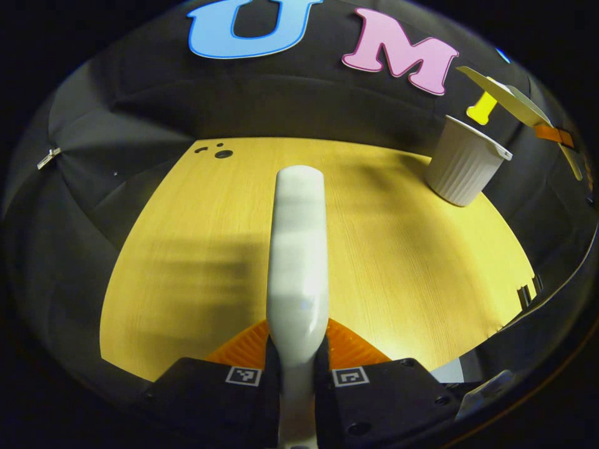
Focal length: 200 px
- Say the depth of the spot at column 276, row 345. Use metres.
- 0.096m
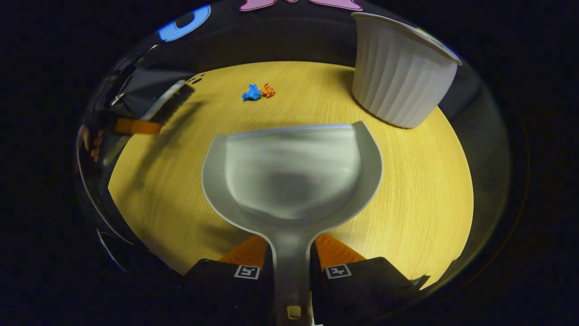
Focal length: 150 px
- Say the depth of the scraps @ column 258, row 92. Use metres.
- 0.269m
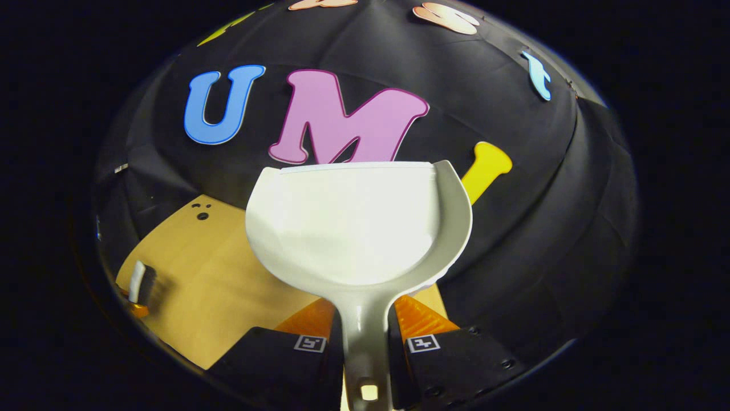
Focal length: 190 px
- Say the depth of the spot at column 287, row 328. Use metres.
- 0.078m
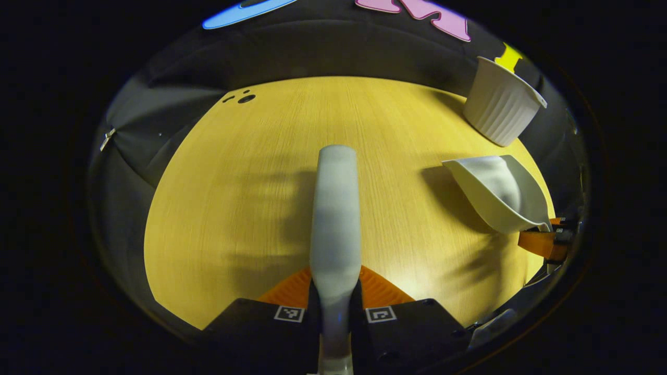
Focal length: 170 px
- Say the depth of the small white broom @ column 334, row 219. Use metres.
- 0.118m
